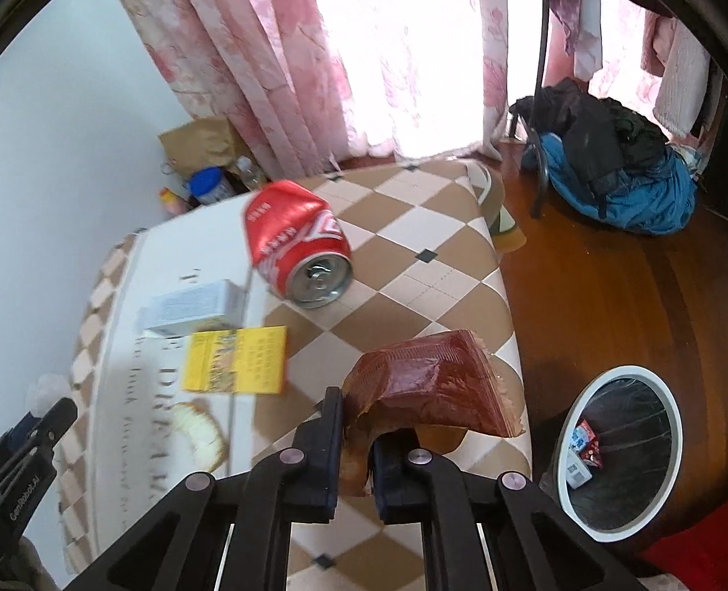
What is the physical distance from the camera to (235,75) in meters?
0.543

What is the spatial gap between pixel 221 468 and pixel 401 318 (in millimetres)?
187

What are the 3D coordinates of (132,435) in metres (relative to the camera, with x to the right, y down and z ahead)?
(-0.239, 0.139, 0.224)

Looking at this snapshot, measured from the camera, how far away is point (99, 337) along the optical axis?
300mm

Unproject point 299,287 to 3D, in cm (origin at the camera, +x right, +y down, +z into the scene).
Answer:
(-4.6, -0.6, 21.6)

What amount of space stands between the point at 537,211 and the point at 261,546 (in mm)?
903

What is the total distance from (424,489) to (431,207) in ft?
0.817

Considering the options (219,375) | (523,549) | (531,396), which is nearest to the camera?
(523,549)

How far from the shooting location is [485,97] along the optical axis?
69.4cm

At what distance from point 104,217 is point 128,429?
745 millimetres

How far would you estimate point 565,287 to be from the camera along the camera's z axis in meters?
0.648

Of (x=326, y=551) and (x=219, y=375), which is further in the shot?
(x=219, y=375)

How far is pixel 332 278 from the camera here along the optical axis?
22.8 centimetres

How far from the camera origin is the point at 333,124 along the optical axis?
829mm

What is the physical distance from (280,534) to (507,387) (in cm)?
18.3

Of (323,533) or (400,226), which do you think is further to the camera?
(400,226)

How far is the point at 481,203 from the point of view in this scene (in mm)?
345

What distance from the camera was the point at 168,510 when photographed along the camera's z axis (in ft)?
0.149

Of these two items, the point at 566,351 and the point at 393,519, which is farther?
the point at 566,351

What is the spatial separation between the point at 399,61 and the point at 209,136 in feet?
2.077

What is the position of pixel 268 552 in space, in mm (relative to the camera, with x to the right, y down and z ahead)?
(-17, 47, 40)

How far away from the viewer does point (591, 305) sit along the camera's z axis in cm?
61.1

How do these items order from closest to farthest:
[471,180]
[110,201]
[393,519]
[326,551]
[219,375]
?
1. [393,519]
2. [326,551]
3. [219,375]
4. [471,180]
5. [110,201]
